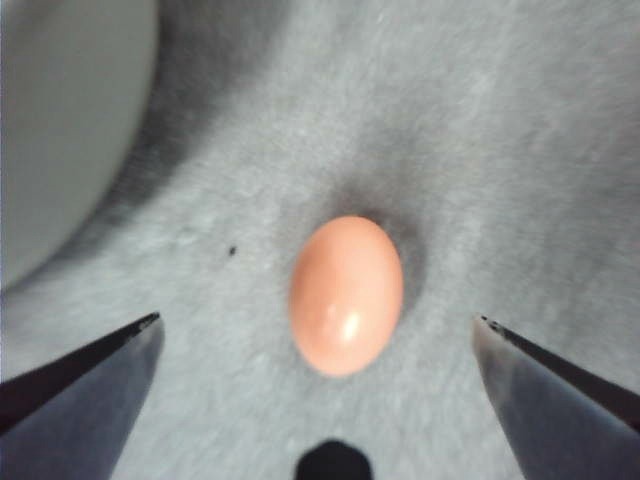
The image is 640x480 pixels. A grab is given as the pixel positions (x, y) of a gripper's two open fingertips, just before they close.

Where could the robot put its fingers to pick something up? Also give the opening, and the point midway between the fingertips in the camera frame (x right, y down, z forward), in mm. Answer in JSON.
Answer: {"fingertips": [[270, 281], [426, 303]], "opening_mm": 64, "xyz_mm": [8, 22, 183]}

